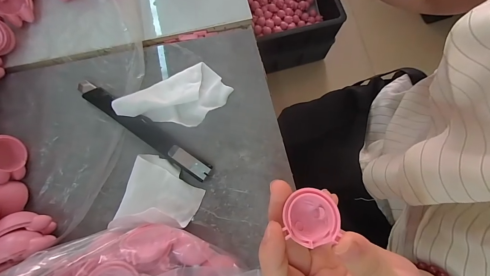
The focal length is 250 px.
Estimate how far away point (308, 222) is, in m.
0.133
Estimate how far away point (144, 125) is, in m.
0.195
